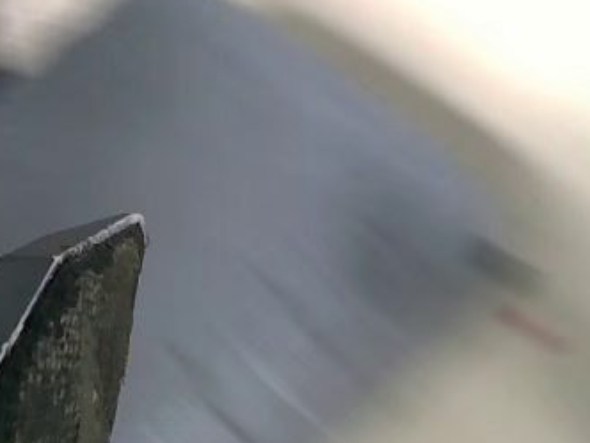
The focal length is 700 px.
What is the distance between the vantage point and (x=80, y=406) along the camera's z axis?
0.075 metres

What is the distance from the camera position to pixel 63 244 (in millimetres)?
78

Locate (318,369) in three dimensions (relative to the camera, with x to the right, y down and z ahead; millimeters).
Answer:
(6, 39, 187)

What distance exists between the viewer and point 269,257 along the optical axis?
208 millimetres

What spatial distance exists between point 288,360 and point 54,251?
0.123 metres

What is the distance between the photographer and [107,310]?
3.33 inches

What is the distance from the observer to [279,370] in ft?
0.624

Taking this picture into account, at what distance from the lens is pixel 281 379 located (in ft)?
0.620

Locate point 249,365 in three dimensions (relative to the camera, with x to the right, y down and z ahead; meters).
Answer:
(-0.013, 0.039, 0.194)

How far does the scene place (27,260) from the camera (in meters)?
0.072

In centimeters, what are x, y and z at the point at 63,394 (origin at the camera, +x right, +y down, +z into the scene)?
(-2.3, 1.7, 7.1)

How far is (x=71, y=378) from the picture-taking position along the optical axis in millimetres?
73

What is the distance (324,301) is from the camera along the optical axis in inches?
7.69
